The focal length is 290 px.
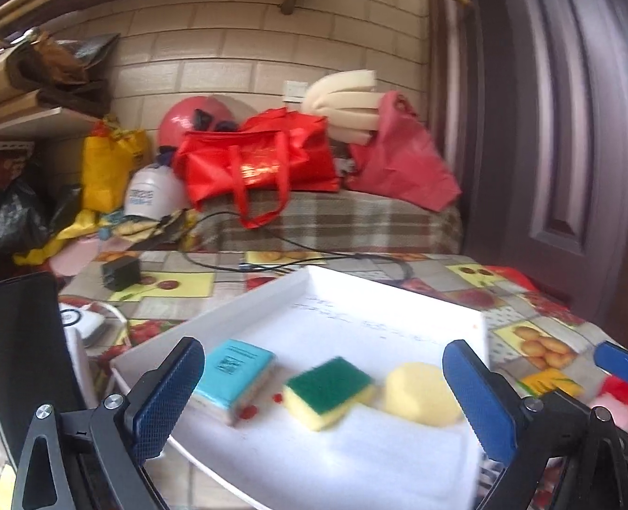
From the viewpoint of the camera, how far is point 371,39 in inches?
34.13

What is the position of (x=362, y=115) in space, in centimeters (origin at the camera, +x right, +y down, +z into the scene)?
(13.4, -39.0, 73.3)

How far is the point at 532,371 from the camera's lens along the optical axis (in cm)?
24.6

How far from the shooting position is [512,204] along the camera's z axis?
2.572 ft

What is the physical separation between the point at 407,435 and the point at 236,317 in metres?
0.200

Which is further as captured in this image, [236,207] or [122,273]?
[236,207]

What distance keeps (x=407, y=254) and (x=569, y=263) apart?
0.505 meters

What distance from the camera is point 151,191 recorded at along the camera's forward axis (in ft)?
2.229

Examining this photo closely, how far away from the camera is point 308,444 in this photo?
0.168 m

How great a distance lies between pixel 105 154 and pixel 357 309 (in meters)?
0.754

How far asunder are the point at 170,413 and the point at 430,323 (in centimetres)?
34.7

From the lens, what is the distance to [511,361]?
0.268m

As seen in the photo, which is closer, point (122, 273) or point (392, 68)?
point (122, 273)

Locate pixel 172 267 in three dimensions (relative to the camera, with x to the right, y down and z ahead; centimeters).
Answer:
(-25.3, 2.1, 47.2)

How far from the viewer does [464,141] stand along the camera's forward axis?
2.540 ft

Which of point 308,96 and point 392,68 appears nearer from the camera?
point 308,96

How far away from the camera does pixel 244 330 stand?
0.979 feet

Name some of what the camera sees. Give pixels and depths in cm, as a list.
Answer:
- white foam sheet (397, 454): 15.9 cm
- round yellow sponge (421, 393): 18.7 cm
- white tray (251, 304): 31.2 cm
- teal packet sponge (237, 370): 19.8 cm
- green-and-yellow sponge (329, 386): 19.5 cm
- black charger (120, 274): 36.4 cm
